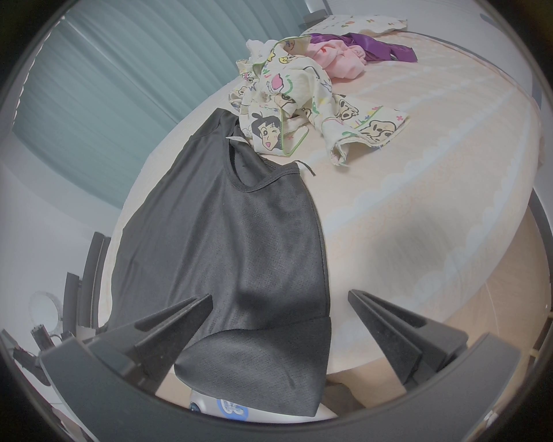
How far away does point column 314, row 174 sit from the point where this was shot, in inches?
5.6 in or so.

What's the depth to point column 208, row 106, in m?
The camera is 0.579 m from point column 208, row 106.

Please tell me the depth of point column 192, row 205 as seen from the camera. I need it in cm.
Point column 192, row 205 sits about 20.8 cm away.

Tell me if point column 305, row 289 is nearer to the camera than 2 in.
no

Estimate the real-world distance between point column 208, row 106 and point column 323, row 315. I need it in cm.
Straight line: 87.2 cm.

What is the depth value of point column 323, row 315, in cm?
Close to 8.7 cm.

